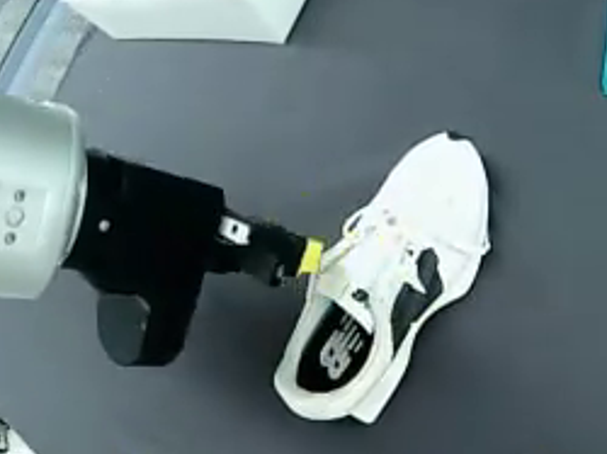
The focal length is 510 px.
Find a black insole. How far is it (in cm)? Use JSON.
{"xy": [336, 353], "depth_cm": 46.0}
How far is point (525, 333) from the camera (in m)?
0.444
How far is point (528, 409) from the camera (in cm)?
43.1
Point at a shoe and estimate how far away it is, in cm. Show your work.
Location: (406, 260)
Endpoints: (295, 412), (479, 156)
Size in pixels = √((479 − 295)² + (412 − 156)²) = 315 px
True size ≈ 28.1 cm
Distance from the camera = focal length × true size / size in pixels = 510 × 28.1 / 315 = 45.5 cm
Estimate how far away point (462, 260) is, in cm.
44.8
